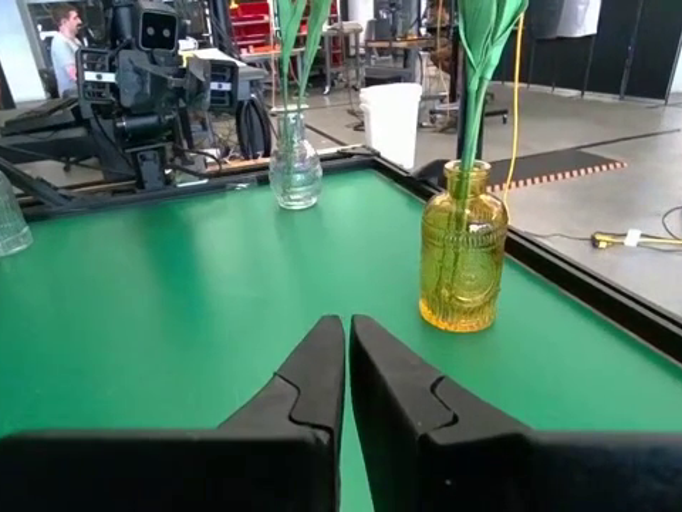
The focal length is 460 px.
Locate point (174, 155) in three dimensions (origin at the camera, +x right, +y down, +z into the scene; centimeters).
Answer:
(-26.6, -15.9, 71.1)

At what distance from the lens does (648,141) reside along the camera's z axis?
3947 millimetres

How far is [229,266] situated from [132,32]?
12.09 inches

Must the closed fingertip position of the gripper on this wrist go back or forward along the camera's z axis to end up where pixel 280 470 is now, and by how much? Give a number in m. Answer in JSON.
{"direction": "back", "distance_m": 0.075}

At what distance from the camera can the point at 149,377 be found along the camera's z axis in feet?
1.107

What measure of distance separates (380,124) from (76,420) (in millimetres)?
3417

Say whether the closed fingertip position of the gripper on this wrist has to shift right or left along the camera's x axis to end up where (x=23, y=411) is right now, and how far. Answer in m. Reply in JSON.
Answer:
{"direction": "left", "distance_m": 0.228}

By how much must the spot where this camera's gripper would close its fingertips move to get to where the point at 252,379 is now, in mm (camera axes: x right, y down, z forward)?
(-67, 71, 224)

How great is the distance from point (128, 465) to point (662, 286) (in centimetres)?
239.8

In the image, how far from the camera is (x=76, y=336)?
38.7 centimetres

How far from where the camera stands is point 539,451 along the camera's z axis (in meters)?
0.036

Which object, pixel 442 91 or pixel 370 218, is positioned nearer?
pixel 370 218

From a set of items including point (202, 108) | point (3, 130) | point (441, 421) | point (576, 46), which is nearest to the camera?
point (441, 421)

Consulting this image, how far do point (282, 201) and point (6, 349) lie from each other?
0.371m

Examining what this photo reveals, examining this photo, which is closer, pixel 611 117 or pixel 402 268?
pixel 402 268

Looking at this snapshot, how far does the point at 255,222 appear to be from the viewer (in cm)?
60.8

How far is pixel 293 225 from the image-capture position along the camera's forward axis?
59.2cm

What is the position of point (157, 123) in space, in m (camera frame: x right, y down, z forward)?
(-0.268, -0.193, 0.647)

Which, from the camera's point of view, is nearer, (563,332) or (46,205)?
(563,332)

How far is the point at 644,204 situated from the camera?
9.168 feet

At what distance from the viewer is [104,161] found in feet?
3.338

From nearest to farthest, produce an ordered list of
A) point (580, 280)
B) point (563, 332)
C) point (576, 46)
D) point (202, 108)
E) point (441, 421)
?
point (441, 421), point (563, 332), point (580, 280), point (202, 108), point (576, 46)

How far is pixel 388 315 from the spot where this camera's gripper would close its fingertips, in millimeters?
298

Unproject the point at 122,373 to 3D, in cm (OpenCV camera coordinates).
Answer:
(-16.9, 9.1, 34.2)

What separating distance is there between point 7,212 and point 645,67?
594.4 centimetres

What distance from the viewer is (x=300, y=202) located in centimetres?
63.1

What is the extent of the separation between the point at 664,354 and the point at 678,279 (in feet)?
6.834
